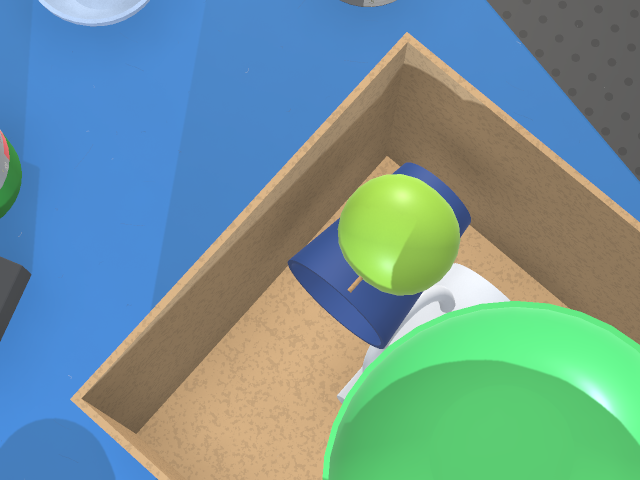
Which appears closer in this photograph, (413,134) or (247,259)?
(247,259)

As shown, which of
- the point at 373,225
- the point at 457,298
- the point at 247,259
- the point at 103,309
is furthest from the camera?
the point at 103,309

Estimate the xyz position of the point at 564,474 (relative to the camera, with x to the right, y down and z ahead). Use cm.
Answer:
(13.1, 12.6, 74.0)

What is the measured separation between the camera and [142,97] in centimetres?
95.6

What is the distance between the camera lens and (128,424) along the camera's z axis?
2.800 feet

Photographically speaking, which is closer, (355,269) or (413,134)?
(355,269)

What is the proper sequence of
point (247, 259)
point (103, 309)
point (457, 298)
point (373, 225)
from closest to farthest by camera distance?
point (373, 225) → point (247, 259) → point (457, 298) → point (103, 309)

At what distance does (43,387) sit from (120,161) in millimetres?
162

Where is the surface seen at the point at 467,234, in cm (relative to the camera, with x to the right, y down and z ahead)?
(10.0, -0.4, 93.2)

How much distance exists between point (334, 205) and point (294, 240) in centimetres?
4.7

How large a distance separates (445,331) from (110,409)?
0.200 m

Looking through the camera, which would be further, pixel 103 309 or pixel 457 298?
pixel 103 309

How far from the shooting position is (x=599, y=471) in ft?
2.418

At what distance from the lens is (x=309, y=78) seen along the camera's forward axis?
96.0 centimetres

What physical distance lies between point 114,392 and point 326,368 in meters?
0.201

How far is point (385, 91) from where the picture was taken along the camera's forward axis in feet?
2.555

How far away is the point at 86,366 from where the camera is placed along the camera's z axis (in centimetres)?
91.5

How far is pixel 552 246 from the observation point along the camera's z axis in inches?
33.01

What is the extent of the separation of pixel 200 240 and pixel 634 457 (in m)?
0.343

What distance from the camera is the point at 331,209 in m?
0.912

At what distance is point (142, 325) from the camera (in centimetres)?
69.9

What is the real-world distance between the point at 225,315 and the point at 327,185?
0.348 ft

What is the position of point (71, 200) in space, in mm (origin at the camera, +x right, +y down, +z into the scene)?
(-169, -27, 940)
